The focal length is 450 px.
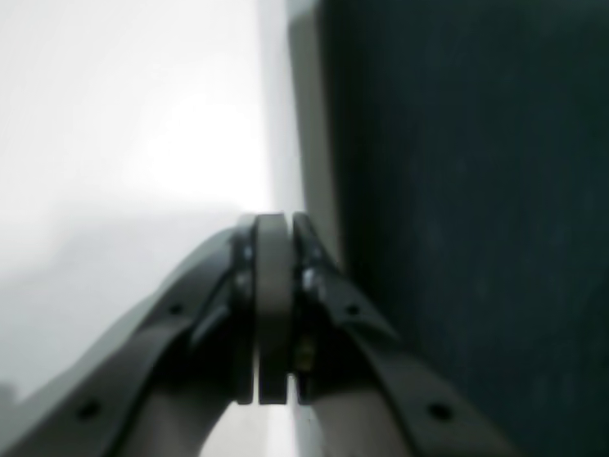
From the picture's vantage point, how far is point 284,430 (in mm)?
121

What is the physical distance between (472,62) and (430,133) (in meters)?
0.025

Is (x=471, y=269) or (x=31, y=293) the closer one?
(x=31, y=293)

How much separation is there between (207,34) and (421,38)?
5.9 cm

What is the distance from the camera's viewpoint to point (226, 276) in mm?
93

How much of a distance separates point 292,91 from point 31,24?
65 mm

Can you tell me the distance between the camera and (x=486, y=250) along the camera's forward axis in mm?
141

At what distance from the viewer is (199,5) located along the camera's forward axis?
11.4 cm

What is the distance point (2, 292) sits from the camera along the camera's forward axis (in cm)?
9.7

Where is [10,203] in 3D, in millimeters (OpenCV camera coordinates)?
(-69, -6, 98)

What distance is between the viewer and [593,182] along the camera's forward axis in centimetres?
15.7

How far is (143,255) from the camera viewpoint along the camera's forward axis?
0.109 metres

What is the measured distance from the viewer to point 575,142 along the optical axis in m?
0.154

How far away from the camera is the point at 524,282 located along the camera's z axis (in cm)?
14.7

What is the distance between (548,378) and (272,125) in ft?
0.396

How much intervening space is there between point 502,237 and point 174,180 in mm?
101

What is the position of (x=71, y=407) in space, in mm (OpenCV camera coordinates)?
(-33, 25, 59)

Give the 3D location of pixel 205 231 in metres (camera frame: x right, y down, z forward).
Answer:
(-0.026, 0.001, 0.114)

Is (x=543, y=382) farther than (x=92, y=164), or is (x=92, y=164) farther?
(x=543, y=382)

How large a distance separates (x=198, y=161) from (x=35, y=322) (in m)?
0.055
